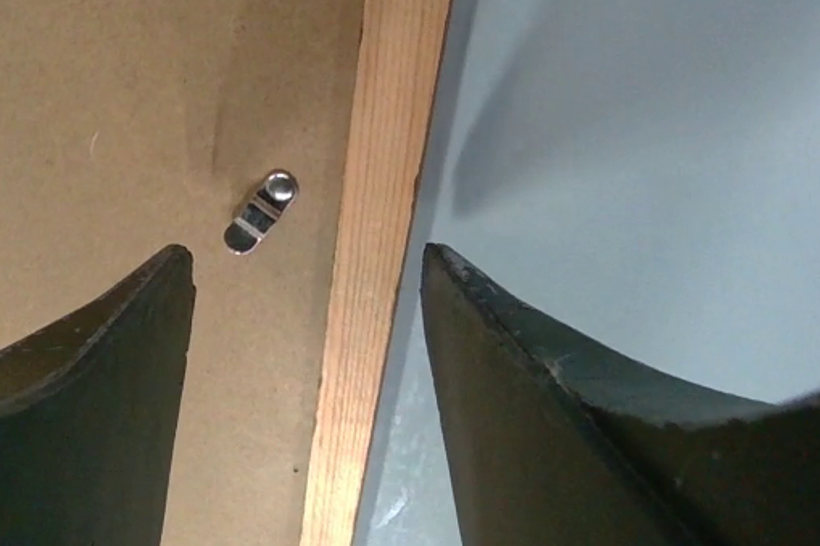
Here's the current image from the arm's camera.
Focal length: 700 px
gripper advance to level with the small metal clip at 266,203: 1.5 centimeters
